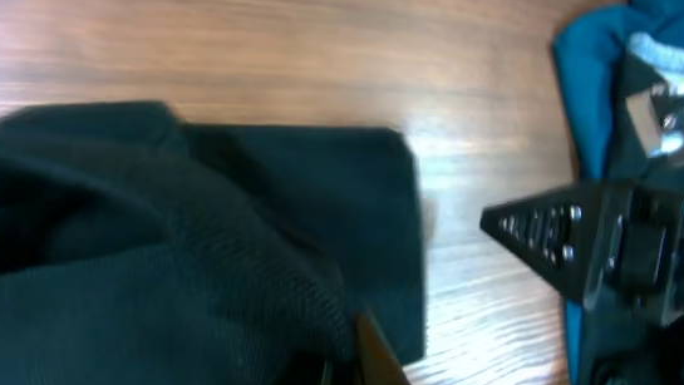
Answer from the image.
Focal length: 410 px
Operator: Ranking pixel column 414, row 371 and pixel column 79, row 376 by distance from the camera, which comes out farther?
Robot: Pixel column 414, row 371.
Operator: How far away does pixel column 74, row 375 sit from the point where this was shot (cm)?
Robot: Approximately 18.1 centimetres.
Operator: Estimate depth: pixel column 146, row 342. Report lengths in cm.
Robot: Approximately 18.7 centimetres.
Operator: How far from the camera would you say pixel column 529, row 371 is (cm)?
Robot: Approximately 41.0 centimetres.
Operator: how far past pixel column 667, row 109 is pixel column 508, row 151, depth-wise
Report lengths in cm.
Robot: Approximately 16.9 centimetres.
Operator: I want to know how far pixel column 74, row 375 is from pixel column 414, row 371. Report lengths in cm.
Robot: Approximately 25.2 centimetres.
